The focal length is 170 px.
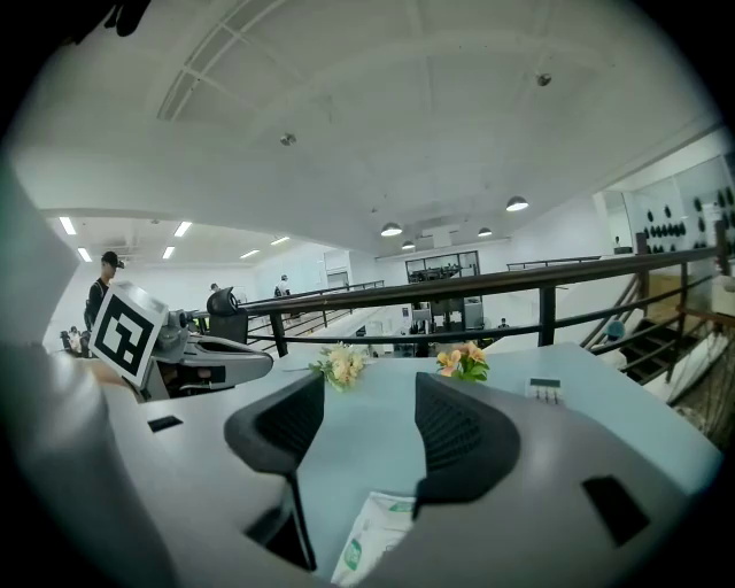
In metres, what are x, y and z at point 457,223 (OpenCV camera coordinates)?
(3.004, -2.250, 5.302)

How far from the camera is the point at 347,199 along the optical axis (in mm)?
3983

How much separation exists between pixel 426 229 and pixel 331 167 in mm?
3984

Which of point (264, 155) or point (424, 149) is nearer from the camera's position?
point (264, 155)

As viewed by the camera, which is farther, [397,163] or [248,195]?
[397,163]

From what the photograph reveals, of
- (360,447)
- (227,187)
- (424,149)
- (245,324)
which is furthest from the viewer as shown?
(424,149)

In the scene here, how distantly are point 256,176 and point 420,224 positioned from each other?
505.3cm

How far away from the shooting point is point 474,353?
298 millimetres

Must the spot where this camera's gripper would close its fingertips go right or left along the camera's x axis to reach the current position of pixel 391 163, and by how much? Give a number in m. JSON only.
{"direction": "right", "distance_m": 0.445}

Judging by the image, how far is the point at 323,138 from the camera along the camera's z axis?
2139mm

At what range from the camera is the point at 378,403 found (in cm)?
37.3

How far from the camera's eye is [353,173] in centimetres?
311.4

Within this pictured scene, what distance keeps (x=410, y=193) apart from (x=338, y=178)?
1927 mm

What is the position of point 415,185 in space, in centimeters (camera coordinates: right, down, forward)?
(111.8, -252.8, 376.4)

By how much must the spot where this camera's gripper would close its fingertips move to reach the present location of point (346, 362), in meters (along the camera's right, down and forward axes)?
(-0.061, 0.166, 0.389)

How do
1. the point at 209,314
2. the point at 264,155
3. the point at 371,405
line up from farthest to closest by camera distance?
the point at 264,155
the point at 209,314
the point at 371,405

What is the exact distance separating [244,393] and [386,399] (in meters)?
0.453

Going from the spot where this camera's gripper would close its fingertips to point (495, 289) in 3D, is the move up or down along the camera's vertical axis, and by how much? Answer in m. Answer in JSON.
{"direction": "up", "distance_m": 0.052}

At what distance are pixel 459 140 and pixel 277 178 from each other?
333.4cm

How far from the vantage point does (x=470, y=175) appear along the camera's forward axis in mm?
3288

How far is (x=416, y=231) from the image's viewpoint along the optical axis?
5894mm

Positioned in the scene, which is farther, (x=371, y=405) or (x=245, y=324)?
(x=245, y=324)

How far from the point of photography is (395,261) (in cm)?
612.7

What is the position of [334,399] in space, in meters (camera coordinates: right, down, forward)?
(-0.090, 0.289, 0.409)

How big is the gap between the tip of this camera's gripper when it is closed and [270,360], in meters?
0.136

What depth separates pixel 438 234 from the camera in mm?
5655

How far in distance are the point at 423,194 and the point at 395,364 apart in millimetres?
4729
